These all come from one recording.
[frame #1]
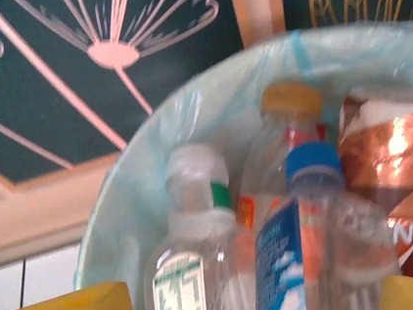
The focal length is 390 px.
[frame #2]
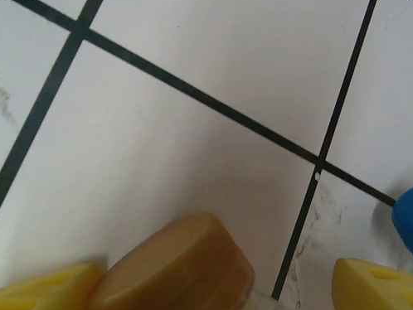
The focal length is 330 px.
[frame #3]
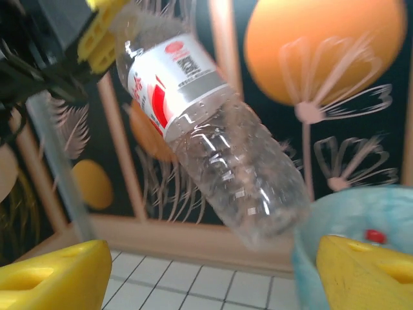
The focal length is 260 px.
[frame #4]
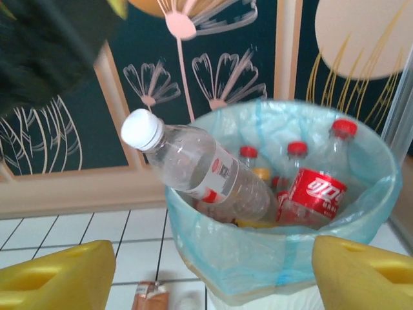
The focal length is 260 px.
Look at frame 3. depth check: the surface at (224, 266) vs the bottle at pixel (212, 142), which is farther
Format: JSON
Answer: {"estimate": "surface at (224, 266)"}
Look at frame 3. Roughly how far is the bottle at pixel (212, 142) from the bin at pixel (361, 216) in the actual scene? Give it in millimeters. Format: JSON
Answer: {"estimate_mm": 374}
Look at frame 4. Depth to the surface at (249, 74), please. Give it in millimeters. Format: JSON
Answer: {"estimate_mm": 504}
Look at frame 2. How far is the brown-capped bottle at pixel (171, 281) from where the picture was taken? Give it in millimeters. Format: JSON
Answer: {"estimate_mm": 69}
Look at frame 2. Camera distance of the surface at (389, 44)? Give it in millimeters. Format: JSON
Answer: {"estimate_mm": 152}
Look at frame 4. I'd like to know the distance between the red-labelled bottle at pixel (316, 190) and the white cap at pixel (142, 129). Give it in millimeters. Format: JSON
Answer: {"estimate_mm": 220}
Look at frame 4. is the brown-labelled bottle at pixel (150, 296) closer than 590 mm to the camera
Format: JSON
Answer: {"estimate": true}
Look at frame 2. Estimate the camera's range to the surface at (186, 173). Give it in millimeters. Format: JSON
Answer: {"estimate_mm": 109}
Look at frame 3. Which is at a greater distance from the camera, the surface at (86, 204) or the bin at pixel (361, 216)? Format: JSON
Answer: {"estimate": "surface at (86, 204)"}
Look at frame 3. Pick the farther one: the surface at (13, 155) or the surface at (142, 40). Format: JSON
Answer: {"estimate": "surface at (13, 155)"}
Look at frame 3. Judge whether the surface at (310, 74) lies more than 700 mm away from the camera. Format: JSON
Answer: {"estimate": false}
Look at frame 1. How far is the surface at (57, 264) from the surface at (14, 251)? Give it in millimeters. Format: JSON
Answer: {"estimate_mm": 78}
